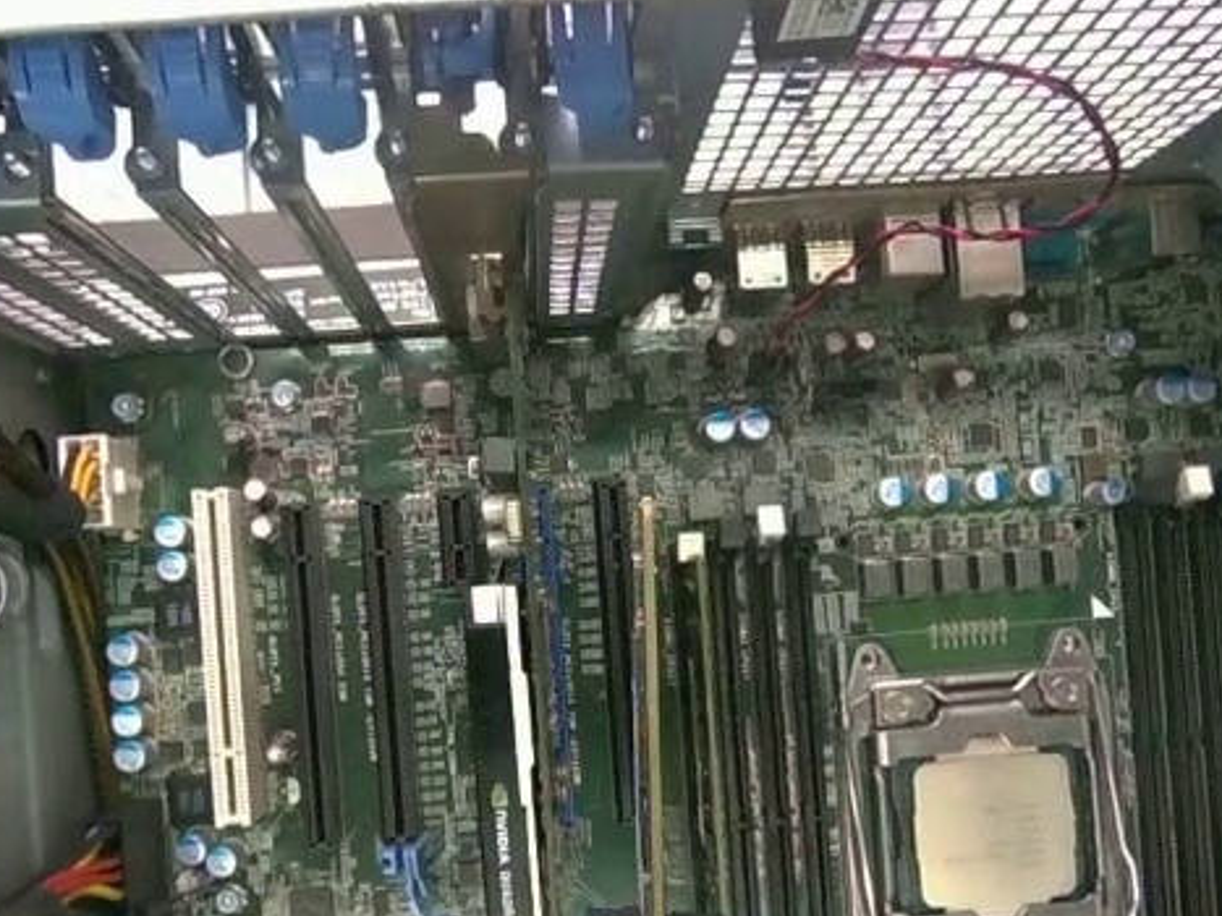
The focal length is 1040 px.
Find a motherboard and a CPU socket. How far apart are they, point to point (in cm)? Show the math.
Motherboard: at (715, 608), depth ≈ 27.8 cm
CPU socket: at (985, 817), depth ≈ 27.6 cm
Offset across the image ≈ 9.1 cm
Depth offset = 27.8 - 27.6 = 0.2 cm
Straight-line distance = √(offset across the image² + depth offset²) = √(9.1² + 0.2²) = 9.1 cm
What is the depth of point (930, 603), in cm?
28.3
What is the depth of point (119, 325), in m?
0.246
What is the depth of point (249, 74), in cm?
16.3
